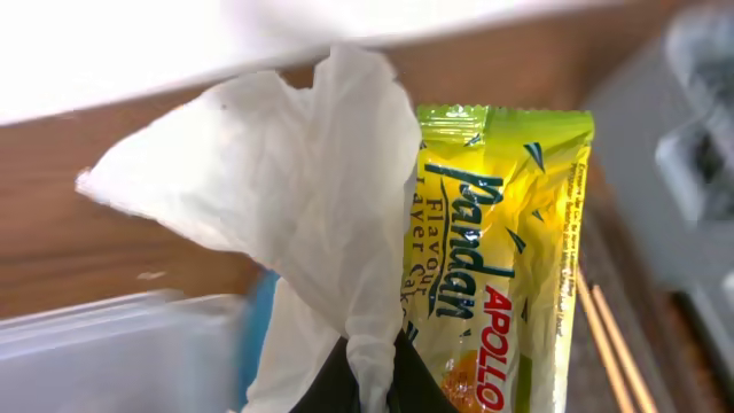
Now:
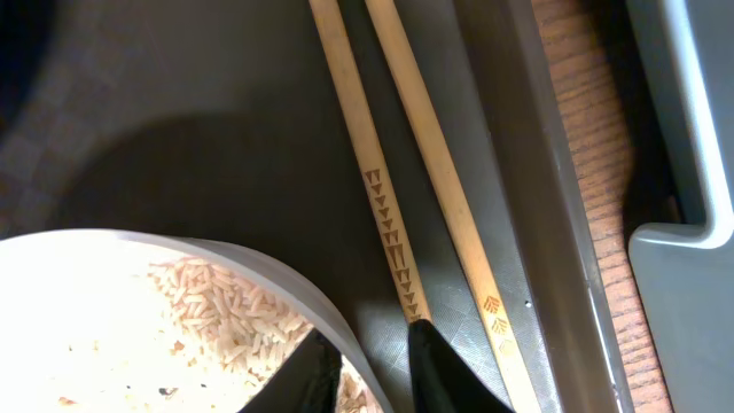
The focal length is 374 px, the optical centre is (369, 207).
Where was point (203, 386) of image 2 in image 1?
out of view
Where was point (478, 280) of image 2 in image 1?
out of view
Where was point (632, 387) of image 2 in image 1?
out of view
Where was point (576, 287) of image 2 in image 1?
out of view
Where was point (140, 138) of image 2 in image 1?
out of view
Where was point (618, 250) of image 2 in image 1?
out of view
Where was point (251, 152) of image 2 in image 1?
out of view
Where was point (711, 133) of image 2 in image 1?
out of view
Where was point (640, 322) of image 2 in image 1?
out of view
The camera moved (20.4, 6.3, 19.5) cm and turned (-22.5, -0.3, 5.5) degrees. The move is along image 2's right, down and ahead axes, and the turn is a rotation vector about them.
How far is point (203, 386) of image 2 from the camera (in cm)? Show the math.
Same point in image 1: out of view, so can't triangulate
Estimated depth ~ 10.3 cm
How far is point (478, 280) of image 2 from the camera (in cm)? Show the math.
Same point in image 1: out of view, so can't triangulate
Estimated depth ~ 11.2 cm
